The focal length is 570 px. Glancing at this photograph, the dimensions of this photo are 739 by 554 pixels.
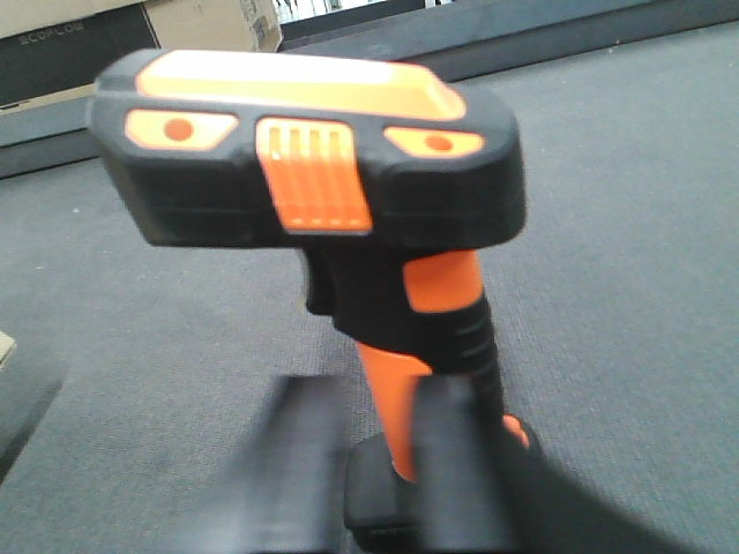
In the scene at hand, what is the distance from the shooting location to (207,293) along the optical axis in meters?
0.388

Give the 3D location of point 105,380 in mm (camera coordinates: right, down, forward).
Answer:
(-156, 71, 332)

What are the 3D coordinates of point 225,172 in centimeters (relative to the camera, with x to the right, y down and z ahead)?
(-3.3, -1.9, 12.7)

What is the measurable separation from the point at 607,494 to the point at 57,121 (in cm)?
71.6

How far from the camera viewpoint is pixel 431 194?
12.7cm

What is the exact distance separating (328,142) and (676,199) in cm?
31.1

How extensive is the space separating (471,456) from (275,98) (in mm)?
94

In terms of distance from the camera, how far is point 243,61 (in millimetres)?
147

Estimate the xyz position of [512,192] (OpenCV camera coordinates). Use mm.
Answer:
(33, -16, 136)

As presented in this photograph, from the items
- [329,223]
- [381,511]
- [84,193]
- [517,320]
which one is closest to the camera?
[329,223]

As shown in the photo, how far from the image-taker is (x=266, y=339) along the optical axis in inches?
13.11

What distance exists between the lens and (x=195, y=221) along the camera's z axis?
133 mm

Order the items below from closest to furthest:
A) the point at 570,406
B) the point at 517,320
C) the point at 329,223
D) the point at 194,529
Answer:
1. the point at 194,529
2. the point at 329,223
3. the point at 570,406
4. the point at 517,320

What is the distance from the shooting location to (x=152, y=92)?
13.5cm

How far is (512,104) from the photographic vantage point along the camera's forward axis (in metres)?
0.565

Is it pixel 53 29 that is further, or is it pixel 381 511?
pixel 53 29

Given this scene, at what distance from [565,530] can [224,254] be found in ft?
1.273

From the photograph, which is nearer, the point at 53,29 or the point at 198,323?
the point at 198,323

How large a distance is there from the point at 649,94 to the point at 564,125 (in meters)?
0.089

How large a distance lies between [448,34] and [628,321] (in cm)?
45.2

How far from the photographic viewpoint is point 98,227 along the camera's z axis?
52.4 cm

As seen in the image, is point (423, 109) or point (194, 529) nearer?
point (194, 529)

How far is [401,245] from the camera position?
13.7 centimetres
